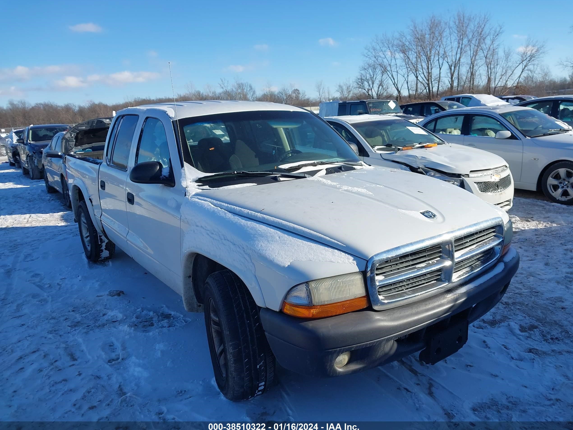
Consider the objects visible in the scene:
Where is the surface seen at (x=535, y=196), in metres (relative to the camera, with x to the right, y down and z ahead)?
(4.46, -0.33, 7.68)

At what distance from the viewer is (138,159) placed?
3.82m

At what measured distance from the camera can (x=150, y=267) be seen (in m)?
3.73

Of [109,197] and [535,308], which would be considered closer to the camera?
[535,308]

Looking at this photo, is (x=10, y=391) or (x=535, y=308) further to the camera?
(x=535, y=308)

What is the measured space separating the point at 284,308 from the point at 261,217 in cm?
59

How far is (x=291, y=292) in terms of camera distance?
2.11m

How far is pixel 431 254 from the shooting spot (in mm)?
2349

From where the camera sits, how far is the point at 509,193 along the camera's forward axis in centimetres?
615

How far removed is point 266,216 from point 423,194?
1.13 m

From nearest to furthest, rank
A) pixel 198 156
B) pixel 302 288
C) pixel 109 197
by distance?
pixel 302 288 → pixel 198 156 → pixel 109 197

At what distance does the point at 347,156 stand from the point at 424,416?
2.25 m

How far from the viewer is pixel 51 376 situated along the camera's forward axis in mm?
3068

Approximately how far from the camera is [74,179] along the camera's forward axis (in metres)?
5.73

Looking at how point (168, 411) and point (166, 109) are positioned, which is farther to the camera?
point (166, 109)

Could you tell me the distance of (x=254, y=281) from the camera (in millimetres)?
2256

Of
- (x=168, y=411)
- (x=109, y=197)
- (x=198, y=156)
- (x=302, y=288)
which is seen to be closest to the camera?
(x=302, y=288)

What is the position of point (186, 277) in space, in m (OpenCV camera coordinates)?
(-0.71, 0.44, 3.05)

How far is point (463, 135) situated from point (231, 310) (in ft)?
24.2

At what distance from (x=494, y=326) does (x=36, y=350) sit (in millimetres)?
3678

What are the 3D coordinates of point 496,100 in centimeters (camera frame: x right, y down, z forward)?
(887, -486, 1814)

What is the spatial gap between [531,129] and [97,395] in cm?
794

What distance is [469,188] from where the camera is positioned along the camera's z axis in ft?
19.1
